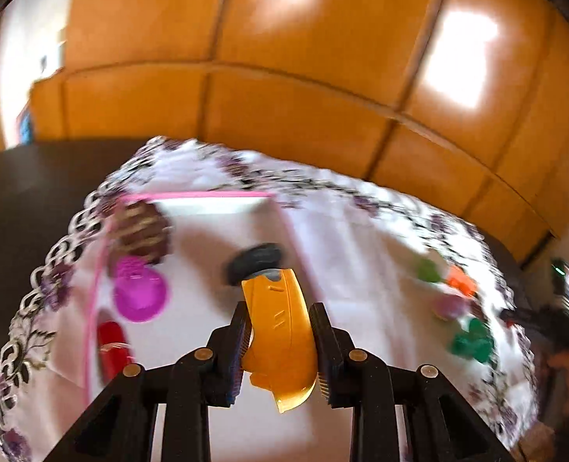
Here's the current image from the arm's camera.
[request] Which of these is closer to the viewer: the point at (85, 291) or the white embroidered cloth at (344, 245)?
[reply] the point at (85, 291)
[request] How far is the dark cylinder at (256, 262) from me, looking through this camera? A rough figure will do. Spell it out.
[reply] eighteen centimetres
